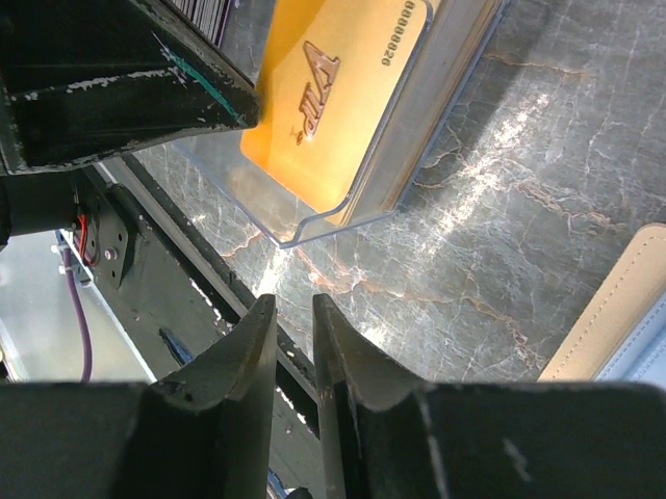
The spot at pixel (279, 215) sits 23.5 centimeters from the camera.
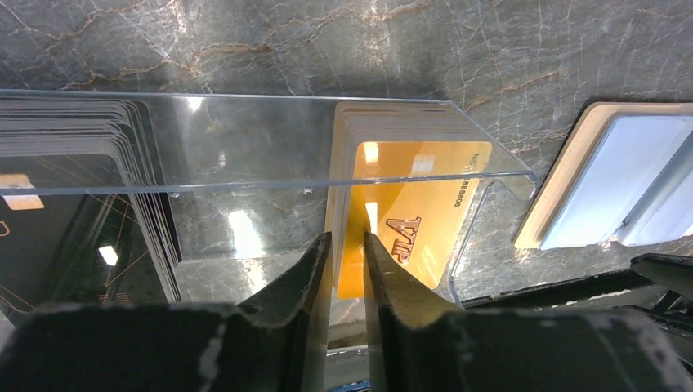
The spot at pixel (389, 219) sits 14.7 centimeters from the camera.
